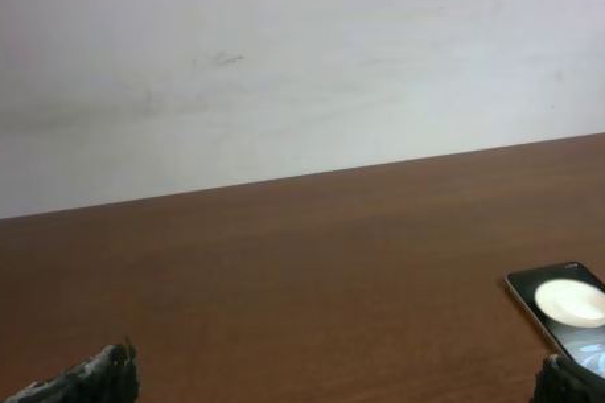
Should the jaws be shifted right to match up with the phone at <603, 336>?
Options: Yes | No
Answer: Yes
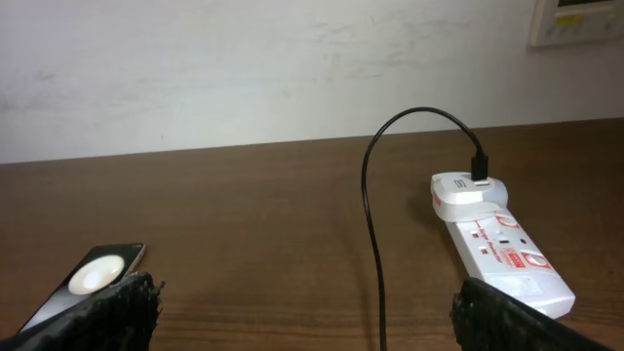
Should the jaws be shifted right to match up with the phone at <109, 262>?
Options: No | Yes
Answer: No
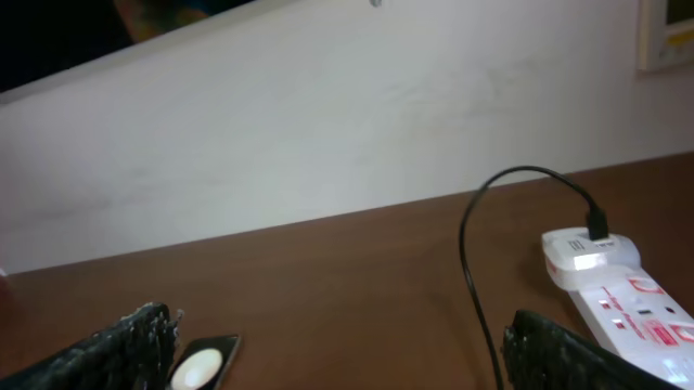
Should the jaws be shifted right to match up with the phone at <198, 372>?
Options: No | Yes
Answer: No
